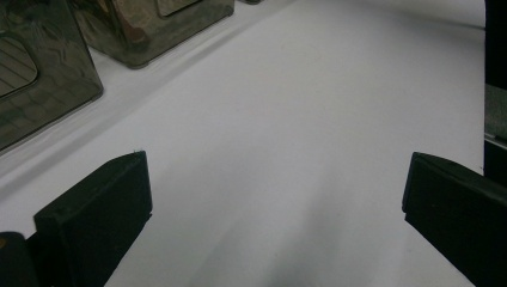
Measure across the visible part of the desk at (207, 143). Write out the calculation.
Actual span ≈ 32.5 cm
Opposite edges: (23, 143), (482, 143)
Apparent span = 482 − 23 = 459 px
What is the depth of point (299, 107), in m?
0.208
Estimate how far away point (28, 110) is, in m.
0.156
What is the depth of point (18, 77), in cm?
14.4
